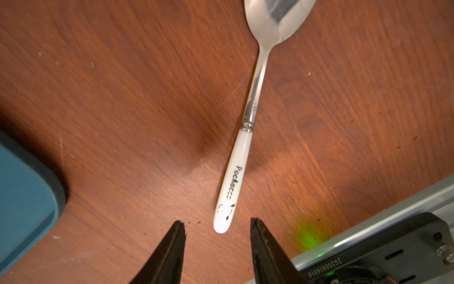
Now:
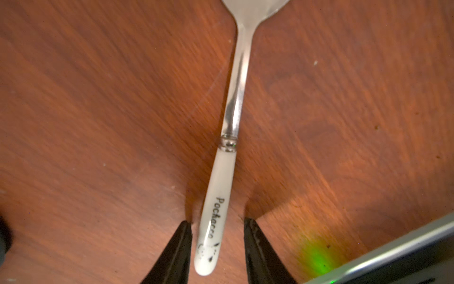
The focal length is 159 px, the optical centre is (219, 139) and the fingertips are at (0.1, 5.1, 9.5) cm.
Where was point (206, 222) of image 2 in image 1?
[226, 185]
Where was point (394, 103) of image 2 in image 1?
[364, 105]
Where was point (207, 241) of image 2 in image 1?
[226, 201]
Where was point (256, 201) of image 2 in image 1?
[263, 176]
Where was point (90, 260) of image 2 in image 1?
[126, 222]
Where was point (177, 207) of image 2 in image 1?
[203, 177]
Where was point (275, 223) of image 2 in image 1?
[277, 196]
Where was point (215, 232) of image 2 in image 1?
[233, 194]
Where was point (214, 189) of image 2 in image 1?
[235, 159]
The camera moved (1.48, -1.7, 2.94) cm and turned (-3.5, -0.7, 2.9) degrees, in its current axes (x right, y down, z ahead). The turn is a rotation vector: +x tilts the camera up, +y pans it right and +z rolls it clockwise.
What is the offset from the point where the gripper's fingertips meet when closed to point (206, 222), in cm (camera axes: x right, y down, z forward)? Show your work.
Same point in image 1: (226, 185)
Lens distortion: small
Without the rotation = (226, 185) rotated by (3.5, 0.7, -2.9) degrees = (230, 174)
Disparity in y = 174 - 222 = -48 px
Pixels from centre = 174 - 139 = 35 px
Depth = (focal length * move down - pixels from centre * move ahead) / disparity = (159 * (-1.7) - 35 * 2.94) / (-48) = (-270.3 - 102.9) / (-48) = -373.2 / (-48) = 7.8 cm
Right of the camera: about -0.7 cm
Down from the camera: about 3.8 cm
From the fingertips = (right, down, depth) - fingertips = (-0.7, 3.8, 7.8) - (0.1, 5.1, 9.5) = (-0.8, -1.3, -1.7) cm
Between the fingers? no
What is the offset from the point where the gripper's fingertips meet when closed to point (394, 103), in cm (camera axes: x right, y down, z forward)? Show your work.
Same point in image 1: (364, 105)
Lens distortion: small
Without the rotation = (364, 105) rotated by (3.5, 0.7, -2.9) degrees = (368, 87)
Disparity in x = 368 - 394 = -26 px
Pixels from centre = 368 - 219 = 149 px
Depth = (focal length * move right - pixels from centre * move ahead) / disparity = (159 * 1.48 - 149 * 2.94) / (-26) = (235.32 - 438.06) / (-26) = -202.74 / (-26) = 7.8 cm
Right of the camera: about 8.6 cm
Down from the camera: about -1.6 cm
From the fingertips = (right, down, depth) - fingertips = (8.6, -1.6, 7.8) - (0.1, 5.1, 9.5) = (8.5, -6.7, -1.7) cm
Between the fingers? no
